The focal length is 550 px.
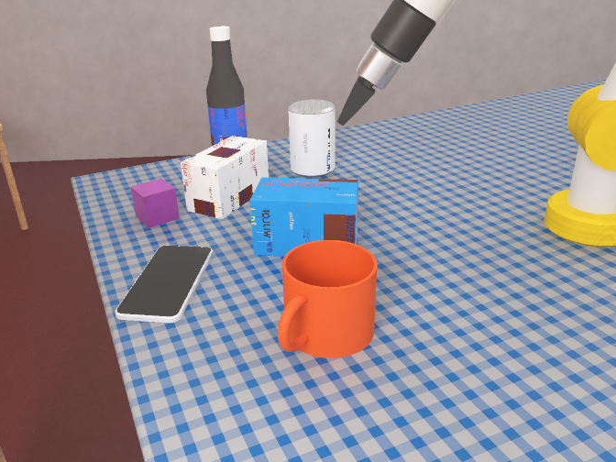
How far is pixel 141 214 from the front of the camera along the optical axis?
0.762 meters

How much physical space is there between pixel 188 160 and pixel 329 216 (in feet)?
0.795

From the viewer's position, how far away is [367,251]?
0.535m

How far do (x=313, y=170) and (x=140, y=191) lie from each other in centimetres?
28.2

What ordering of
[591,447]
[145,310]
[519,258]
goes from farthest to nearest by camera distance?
[519,258]
[145,310]
[591,447]

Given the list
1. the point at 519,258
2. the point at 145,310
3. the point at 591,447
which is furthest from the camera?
the point at 519,258

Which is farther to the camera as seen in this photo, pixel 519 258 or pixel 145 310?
pixel 519 258

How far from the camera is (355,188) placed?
2.199ft

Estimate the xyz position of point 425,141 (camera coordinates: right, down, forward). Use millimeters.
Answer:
(216, -165, 1042)

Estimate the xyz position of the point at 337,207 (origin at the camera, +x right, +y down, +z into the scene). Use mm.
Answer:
(34, -27, 639)

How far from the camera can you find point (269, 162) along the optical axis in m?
0.967

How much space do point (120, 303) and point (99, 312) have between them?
4.246ft

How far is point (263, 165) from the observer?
0.843m

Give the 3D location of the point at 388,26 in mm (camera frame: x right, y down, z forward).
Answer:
(91, -233, 638)

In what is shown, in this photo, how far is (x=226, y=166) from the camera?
0.756 m

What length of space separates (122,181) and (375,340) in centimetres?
55.7

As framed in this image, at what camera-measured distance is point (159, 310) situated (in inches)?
22.45

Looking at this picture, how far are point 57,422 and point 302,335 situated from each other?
1.123m

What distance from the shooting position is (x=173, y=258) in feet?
2.176

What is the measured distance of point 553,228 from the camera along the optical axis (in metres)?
0.714

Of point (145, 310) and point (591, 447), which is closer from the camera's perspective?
point (591, 447)

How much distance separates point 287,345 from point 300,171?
1.520ft
